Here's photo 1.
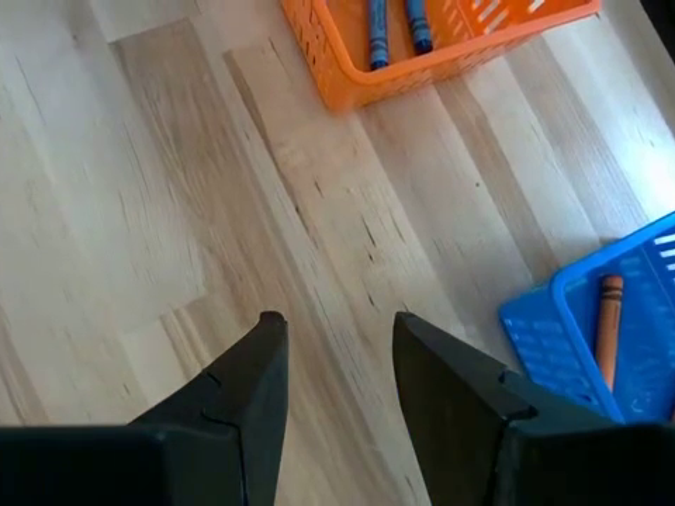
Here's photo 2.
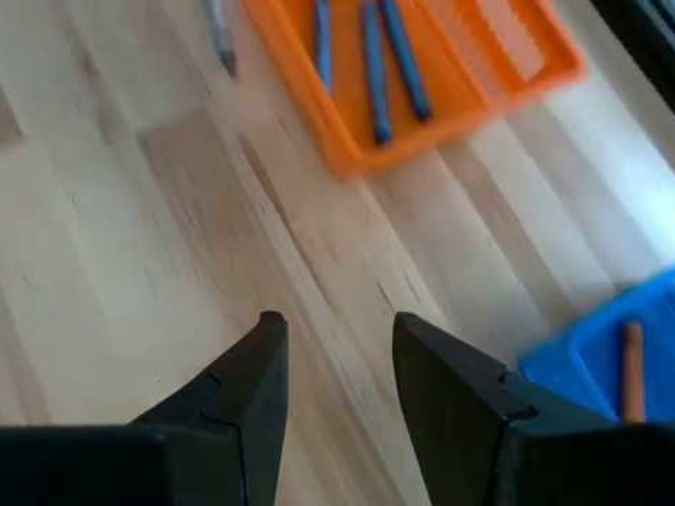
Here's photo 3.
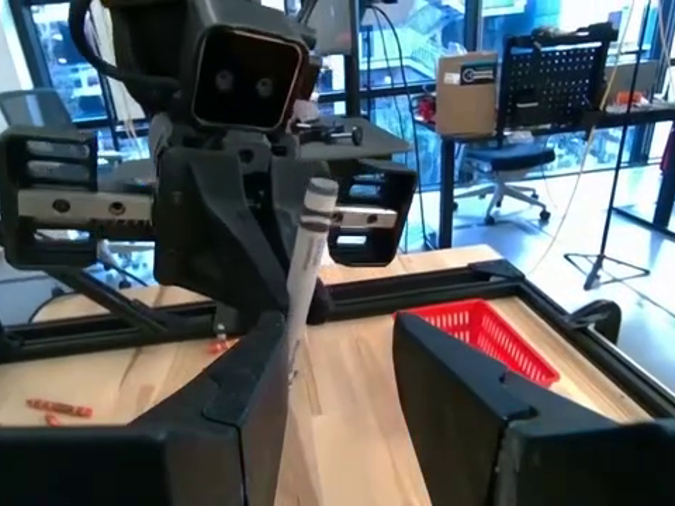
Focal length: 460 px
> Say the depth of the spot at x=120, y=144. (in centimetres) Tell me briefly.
292.3 centimeters or so.
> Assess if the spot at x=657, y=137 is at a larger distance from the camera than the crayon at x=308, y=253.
yes
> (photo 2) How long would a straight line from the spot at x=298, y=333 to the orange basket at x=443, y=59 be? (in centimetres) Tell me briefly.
They're about 16.5 centimeters apart.
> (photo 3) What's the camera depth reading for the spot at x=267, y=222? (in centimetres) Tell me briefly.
Roughly 18.0 centimeters from the viewpoint.
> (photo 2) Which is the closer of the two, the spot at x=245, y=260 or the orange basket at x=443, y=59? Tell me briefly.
The spot at x=245, y=260, it seems.
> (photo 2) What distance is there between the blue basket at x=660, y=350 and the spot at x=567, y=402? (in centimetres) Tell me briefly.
My estimate is 20.6 centimeters.
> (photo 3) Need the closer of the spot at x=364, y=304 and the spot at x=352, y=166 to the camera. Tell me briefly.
The nearer one is the spot at x=352, y=166.
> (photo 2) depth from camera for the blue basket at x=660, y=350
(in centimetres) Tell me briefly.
Looks like 23.1 centimeters.
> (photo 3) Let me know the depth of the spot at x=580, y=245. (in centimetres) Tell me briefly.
I'd estimate 283.0 centimeters.
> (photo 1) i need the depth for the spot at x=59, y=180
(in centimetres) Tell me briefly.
About 17.7 centimeters.
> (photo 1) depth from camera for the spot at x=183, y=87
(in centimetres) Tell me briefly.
Roughly 19.6 centimeters from the viewpoint.
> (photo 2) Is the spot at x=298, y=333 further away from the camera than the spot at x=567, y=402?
yes
